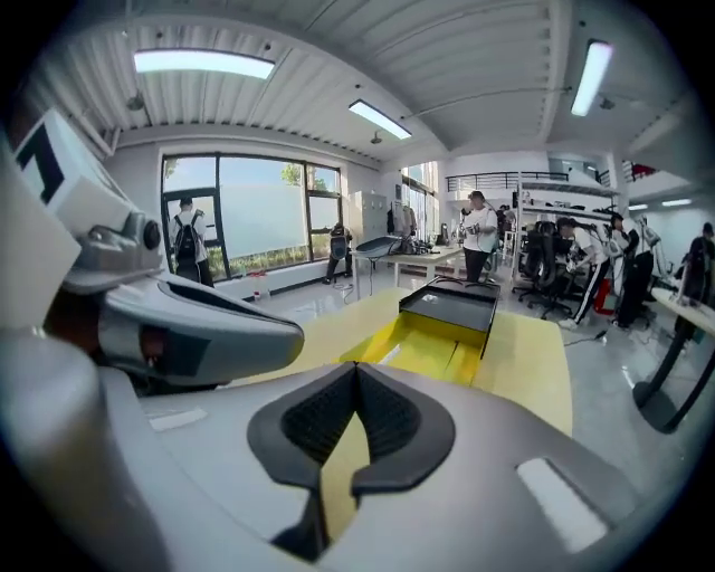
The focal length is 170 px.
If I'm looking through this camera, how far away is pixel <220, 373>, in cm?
Close to 7.0 cm.
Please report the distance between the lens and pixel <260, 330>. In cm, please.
8.7 cm or so.
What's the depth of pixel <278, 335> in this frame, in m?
0.094 m from the camera.
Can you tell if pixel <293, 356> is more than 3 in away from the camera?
Yep.
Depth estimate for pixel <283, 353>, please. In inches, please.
Close to 3.8 in.
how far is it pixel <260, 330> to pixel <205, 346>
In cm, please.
Estimated: 3.1 cm.
